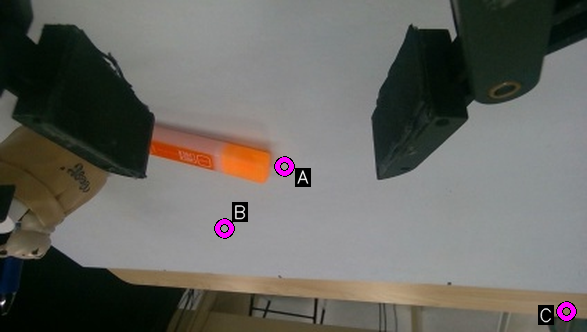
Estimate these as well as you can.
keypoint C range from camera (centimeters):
33.8
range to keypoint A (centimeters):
25.1
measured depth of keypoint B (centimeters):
34.2
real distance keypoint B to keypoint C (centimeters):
39.7
